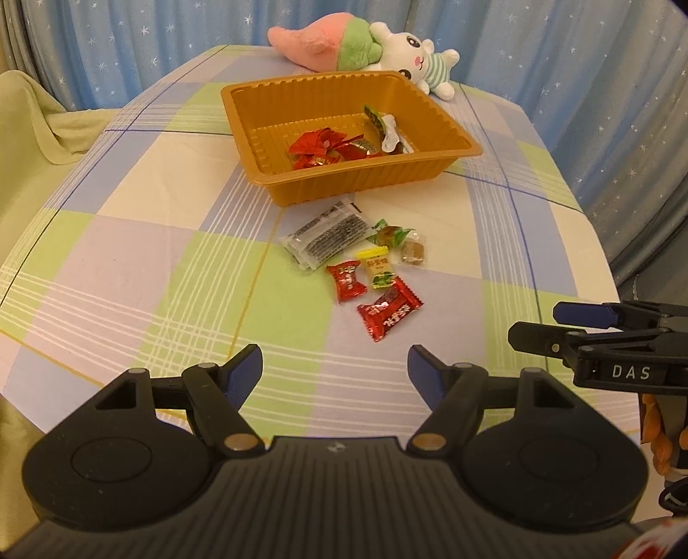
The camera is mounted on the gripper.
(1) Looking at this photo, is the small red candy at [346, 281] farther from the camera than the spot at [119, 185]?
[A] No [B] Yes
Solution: [A] No
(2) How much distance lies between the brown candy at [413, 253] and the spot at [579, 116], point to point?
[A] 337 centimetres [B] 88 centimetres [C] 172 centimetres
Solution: [B] 88 centimetres
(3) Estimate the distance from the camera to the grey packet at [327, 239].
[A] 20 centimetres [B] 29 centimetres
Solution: [B] 29 centimetres
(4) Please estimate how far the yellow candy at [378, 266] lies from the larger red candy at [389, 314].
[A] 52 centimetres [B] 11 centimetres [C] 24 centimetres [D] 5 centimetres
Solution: [D] 5 centimetres
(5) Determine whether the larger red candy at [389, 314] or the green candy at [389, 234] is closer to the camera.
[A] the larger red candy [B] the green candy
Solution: [A] the larger red candy
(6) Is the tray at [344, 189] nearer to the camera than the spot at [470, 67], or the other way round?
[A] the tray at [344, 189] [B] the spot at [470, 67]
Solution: [A] the tray at [344, 189]
